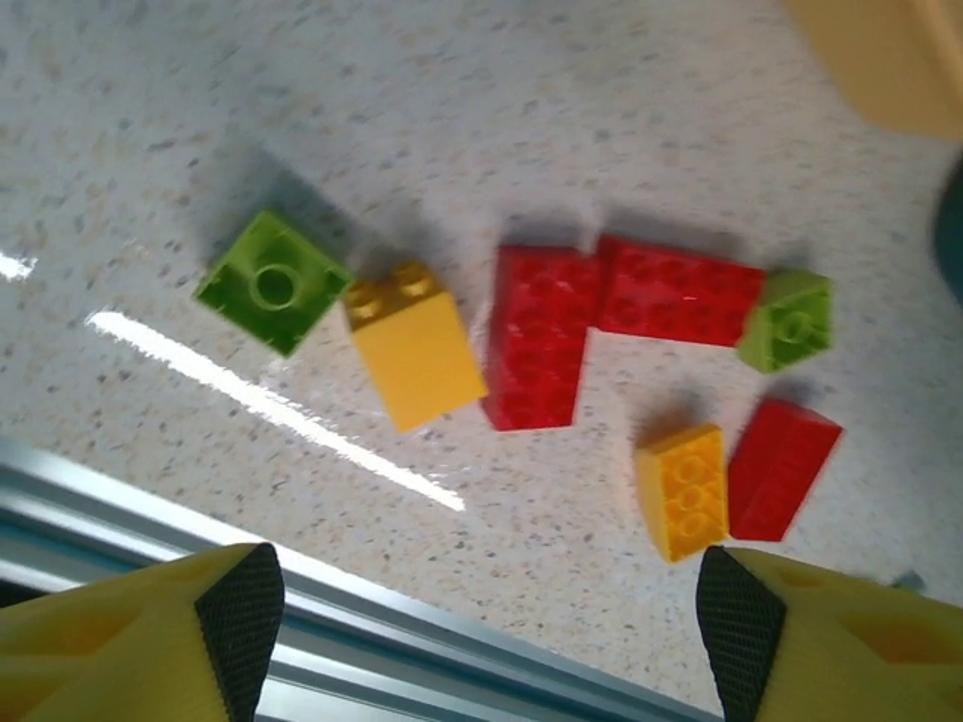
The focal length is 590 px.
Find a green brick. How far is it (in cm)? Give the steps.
Pixel: (276, 285)
Endpoints: (229, 251), (316, 320)
Size in the image = sqrt((316 - 229)**2 + (320 - 251)**2) = 111 px
True size ~ 3.0 cm
Distance = focal length * true size / size in the image = 590 * 3.0 / 111 = 15.9 cm
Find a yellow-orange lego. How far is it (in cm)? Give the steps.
Pixel: (410, 334)
Endpoints: (385, 278), (444, 411)
Size in the image = sqrt((444 - 385)**2 + (411 - 278)**2) = 145 px
True size ~ 4.6 cm
Distance = focal length * true size / size in the image = 590 * 4.6 / 145 = 18.7 cm
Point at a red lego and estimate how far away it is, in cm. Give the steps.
Pixel: (787, 442)
Endpoints: (735, 453), (806, 493)
Size in the image = sqrt((806 - 735)**2 + (493 - 453)**2) = 81 px
True size ~ 3.7 cm
Distance = focal length * true size / size in the image = 590 * 3.7 / 81 = 27.0 cm
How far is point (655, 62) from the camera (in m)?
0.19
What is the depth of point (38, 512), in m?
0.20
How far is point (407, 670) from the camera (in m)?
0.28
